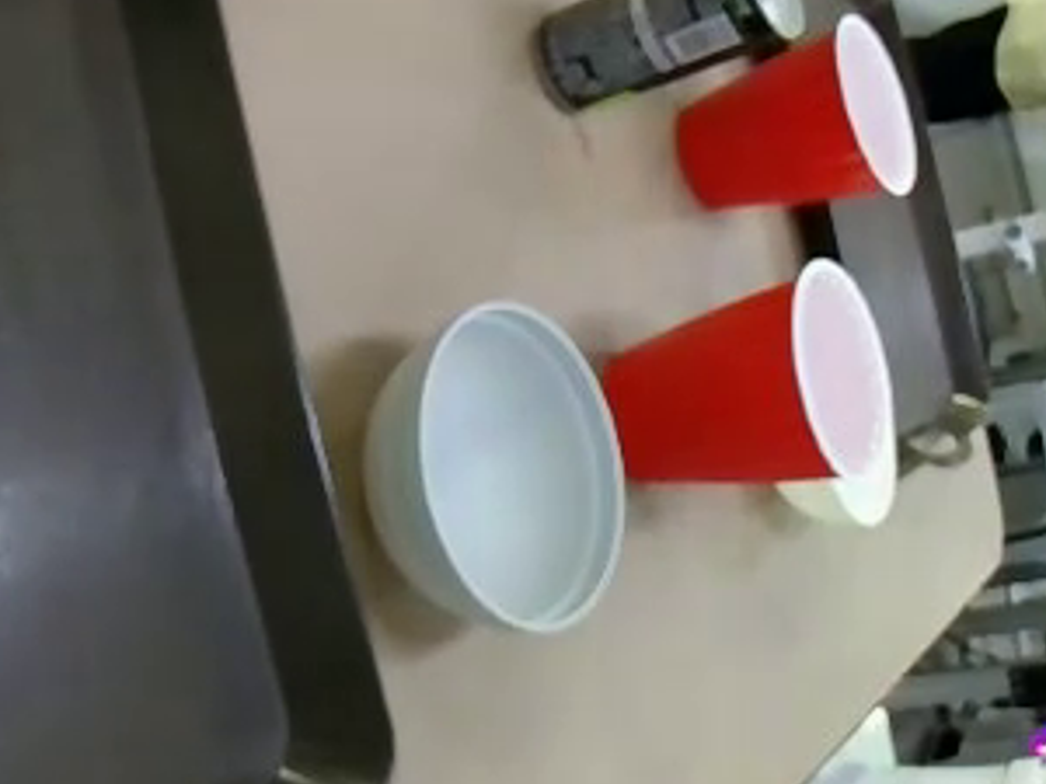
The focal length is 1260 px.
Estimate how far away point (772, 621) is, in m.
0.660
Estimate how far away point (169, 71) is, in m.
0.363
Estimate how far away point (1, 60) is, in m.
0.324
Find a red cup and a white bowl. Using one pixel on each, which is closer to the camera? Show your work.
Red cup: pixel (817, 127), depth ≈ 56.3 cm
White bowl: pixel (493, 447), depth ≈ 46.2 cm
Depths: 46.2 < 56.3
Closer to the camera: white bowl
